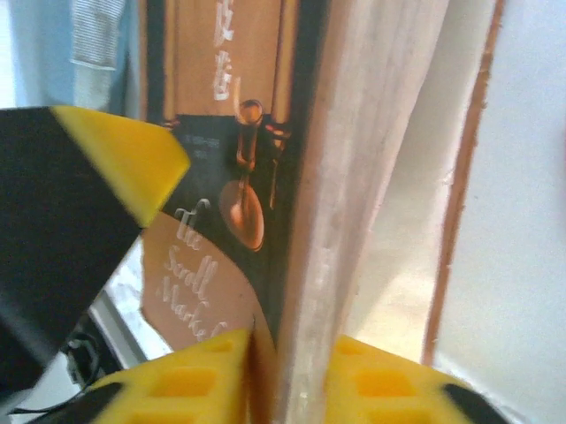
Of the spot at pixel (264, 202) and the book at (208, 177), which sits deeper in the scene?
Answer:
That would be the book at (208, 177).
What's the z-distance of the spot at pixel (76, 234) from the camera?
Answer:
78 millimetres from the camera.
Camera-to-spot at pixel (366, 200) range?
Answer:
70 millimetres or so.
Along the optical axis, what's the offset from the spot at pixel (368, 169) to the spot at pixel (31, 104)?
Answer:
Around 118 millimetres deeper.
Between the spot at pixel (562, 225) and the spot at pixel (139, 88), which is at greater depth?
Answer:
That would be the spot at pixel (139, 88).
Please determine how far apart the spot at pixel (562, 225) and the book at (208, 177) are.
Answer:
My estimate is 96 millimetres.
